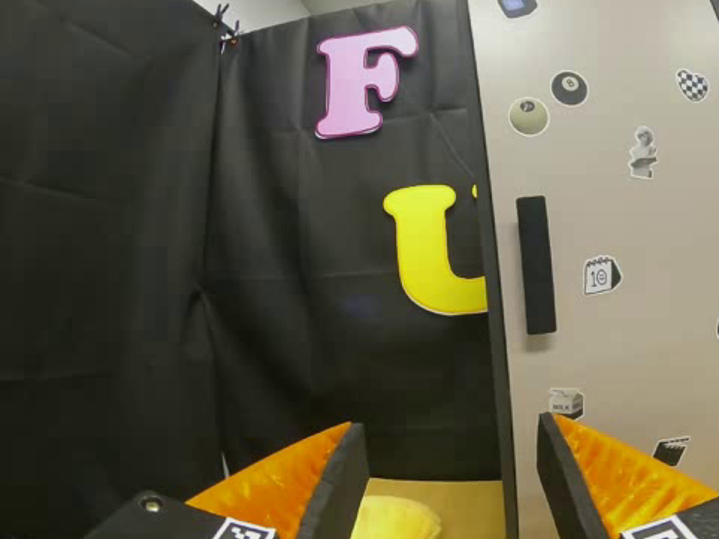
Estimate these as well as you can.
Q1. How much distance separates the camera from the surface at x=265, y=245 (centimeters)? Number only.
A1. 117.7

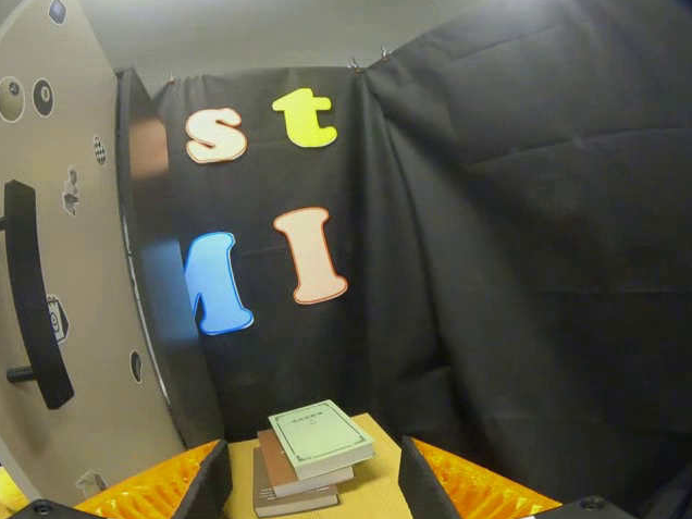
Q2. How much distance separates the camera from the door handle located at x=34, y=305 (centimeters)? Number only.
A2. 13.1

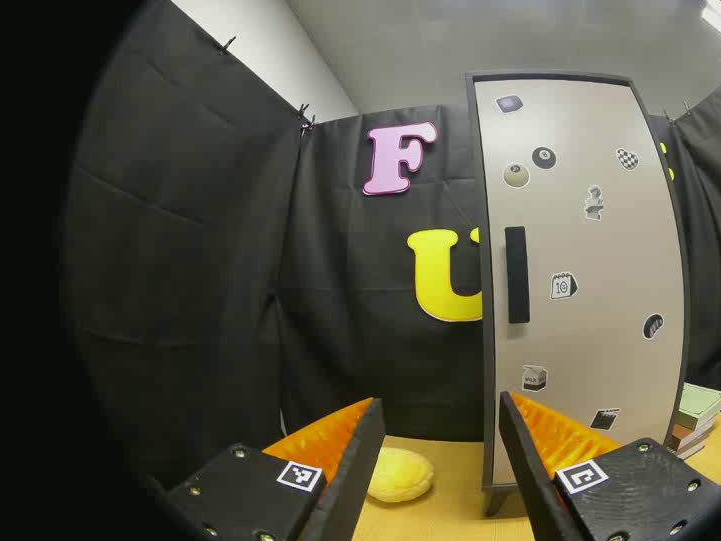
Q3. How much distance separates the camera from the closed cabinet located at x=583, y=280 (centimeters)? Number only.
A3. 40.3

